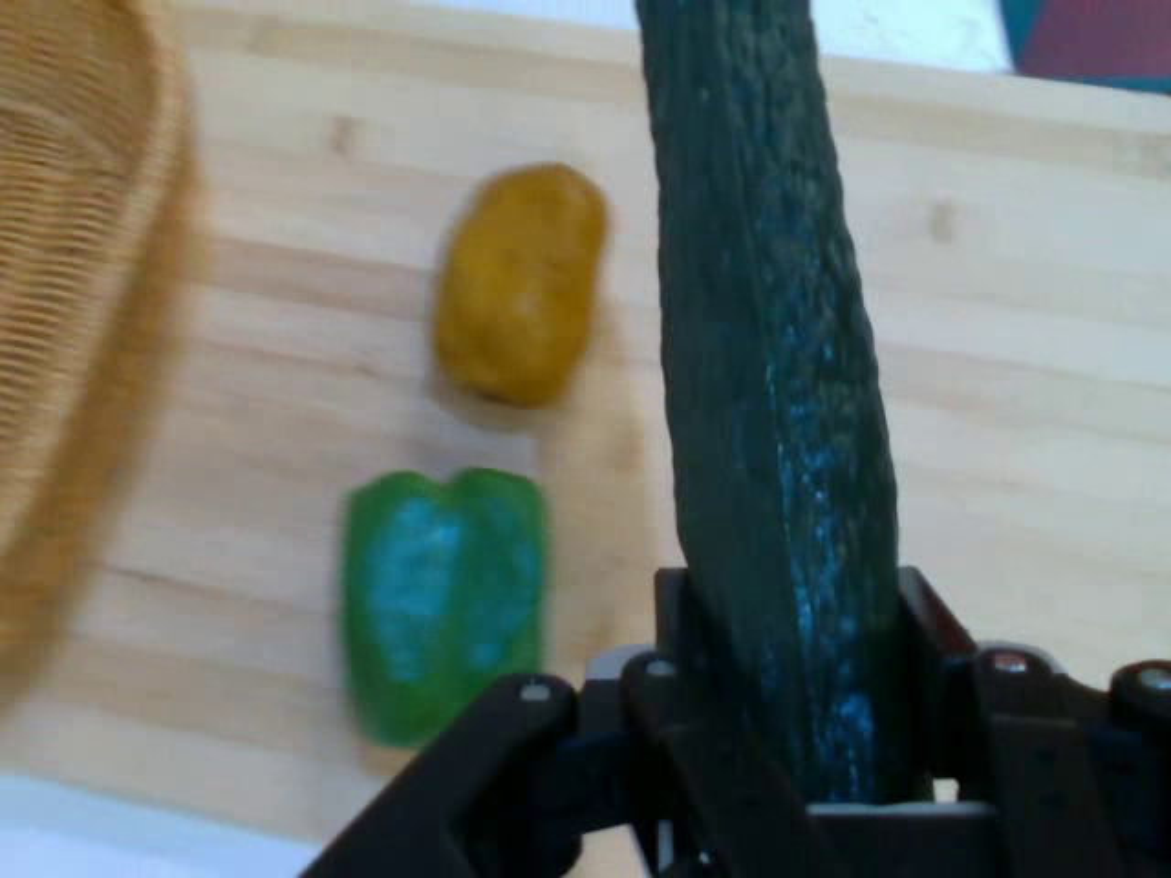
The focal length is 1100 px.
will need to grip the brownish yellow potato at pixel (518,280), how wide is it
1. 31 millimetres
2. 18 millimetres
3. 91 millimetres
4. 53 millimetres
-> 4
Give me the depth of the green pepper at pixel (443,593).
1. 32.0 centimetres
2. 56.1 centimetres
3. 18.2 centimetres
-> 1
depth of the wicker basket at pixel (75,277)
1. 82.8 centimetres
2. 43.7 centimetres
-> 2
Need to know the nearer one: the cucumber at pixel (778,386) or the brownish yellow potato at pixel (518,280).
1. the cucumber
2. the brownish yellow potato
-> 1
